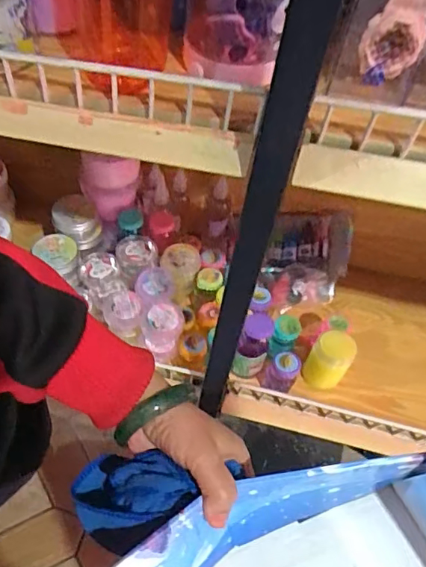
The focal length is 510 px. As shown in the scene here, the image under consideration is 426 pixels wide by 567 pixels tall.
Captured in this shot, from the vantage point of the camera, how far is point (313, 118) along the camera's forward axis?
436 mm

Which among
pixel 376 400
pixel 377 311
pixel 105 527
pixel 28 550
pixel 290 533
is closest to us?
pixel 105 527

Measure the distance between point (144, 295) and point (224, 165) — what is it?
0.313 m

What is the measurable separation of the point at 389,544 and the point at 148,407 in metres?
0.223

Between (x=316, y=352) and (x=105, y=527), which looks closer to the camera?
(x=105, y=527)

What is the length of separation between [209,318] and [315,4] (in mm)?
442

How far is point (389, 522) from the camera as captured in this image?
409mm

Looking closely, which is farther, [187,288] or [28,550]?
[187,288]

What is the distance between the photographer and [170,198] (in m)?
0.863

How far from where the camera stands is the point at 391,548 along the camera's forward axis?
399 mm

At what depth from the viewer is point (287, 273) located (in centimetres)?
82.0

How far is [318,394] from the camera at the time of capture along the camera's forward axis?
0.747 metres

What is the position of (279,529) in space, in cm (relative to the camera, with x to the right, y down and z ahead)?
(5.4, 20.2, 39.9)

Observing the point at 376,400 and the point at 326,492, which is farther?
the point at 376,400

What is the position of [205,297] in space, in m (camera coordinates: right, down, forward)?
(-0.017, 0.029, 0.787)

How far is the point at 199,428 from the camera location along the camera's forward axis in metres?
0.361

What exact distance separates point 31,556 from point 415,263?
2.511 feet

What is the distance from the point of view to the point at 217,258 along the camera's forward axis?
0.819 metres

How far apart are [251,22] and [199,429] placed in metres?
0.312

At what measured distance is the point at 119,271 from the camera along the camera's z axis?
0.762m

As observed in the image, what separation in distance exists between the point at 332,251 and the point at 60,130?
489 millimetres

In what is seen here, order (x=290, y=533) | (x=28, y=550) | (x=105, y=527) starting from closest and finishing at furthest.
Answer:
1. (x=105, y=527)
2. (x=290, y=533)
3. (x=28, y=550)

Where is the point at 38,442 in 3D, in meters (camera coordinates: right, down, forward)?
(-0.159, 0.146, 0.426)
